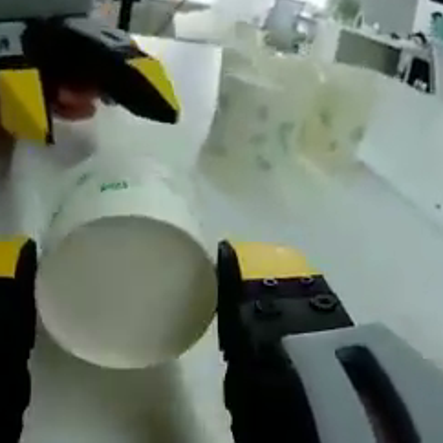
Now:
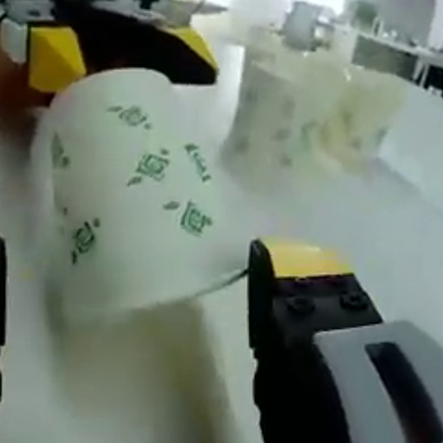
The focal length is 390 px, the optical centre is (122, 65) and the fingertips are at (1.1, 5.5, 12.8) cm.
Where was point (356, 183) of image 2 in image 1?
[333, 183]
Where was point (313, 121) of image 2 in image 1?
[290, 123]
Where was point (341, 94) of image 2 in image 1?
[317, 96]
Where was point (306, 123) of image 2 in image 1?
[283, 125]
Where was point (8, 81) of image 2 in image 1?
out of view
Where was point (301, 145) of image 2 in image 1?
[278, 147]
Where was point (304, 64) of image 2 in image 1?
[279, 68]
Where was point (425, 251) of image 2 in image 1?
[400, 250]
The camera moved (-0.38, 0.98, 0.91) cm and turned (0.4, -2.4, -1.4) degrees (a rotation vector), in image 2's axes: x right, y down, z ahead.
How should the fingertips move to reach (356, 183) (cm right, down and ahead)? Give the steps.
In image 1: (333, 183)
Lens distortion: too large to triangulate
Estimated depth ~ 28.0 cm
Right of the camera ~ 20.0 cm
Down from the camera ~ 10.2 cm
From the fingertips = (right, down, depth) - fingertips = (20.0, 10.2, 28.0) - (1.1, 5.5, 12.8) = (18.9, 4.7, 15.2) cm
Between the fingers? no
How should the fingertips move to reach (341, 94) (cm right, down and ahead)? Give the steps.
In image 1: (317, 96)
Lens distortion: large, but it has little effect on this depth
Corrected for the turn = (317, 96) rotated by (-0.4, 2.4, 1.4) degrees = (337, 105)
Parallax in y = 105 - 94 = 11 px
Pixels from centre = 105 - 65 = 40 px
Depth = (focal length * move down - pixels from centre * move ahead) / parallax = (390 * 0.98 - 40 * 0.91) / 11 = (382.2 - 36.4) / 11 = 345.8 / 11 = 31.4 cm
Right of the camera ~ 19.9 cm
Down from the camera ~ 2.6 cm
From the fingertips = (right, down, depth) - fingertips = (19.9, 2.6, 31.4) - (1.1, 5.5, 12.8) = (18.8, -2.9, 18.6) cm
Between the fingers? no
